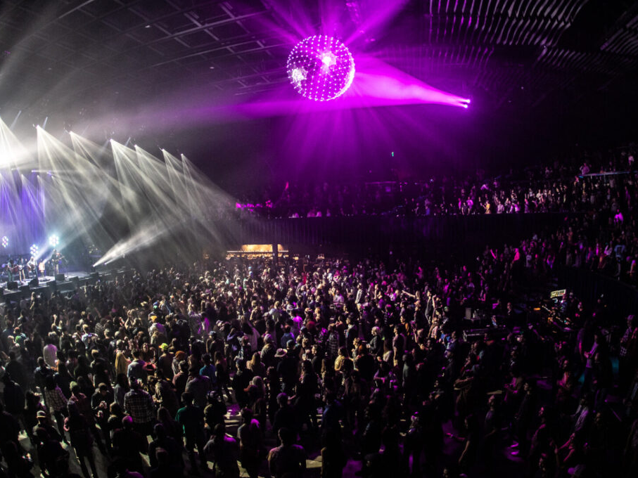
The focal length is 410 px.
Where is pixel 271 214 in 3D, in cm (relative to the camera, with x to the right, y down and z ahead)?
(-238, -124, 2018)

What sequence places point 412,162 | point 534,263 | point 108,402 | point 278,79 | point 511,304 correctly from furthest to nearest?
1. point 412,162
2. point 278,79
3. point 534,263
4. point 511,304
5. point 108,402

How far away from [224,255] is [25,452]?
15.5 meters

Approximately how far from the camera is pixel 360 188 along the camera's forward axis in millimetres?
20144

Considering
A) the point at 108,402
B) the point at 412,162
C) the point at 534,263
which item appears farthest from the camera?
the point at 412,162

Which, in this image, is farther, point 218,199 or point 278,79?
point 218,199

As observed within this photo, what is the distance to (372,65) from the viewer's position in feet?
45.2

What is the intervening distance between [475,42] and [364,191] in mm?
9114

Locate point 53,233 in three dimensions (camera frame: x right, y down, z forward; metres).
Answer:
(-15.79, -0.35, 24.10)

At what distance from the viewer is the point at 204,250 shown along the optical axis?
21.3 metres

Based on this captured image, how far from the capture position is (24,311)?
35.9ft

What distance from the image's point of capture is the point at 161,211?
2361cm

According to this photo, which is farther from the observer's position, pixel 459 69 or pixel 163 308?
pixel 459 69

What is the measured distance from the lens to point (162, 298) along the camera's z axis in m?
11.5

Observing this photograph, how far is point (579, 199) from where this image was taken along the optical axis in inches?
538

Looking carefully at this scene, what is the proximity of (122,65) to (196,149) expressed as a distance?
31.1ft

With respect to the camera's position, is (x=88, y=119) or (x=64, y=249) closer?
(x=88, y=119)

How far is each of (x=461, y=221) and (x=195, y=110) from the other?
44.8 ft

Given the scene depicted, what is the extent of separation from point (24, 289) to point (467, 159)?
68.3 ft

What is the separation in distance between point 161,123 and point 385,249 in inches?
512

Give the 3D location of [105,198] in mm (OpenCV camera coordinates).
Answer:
(-12527, -2367, 23745)

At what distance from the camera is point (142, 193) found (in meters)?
24.0

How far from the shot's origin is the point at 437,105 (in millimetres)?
19890
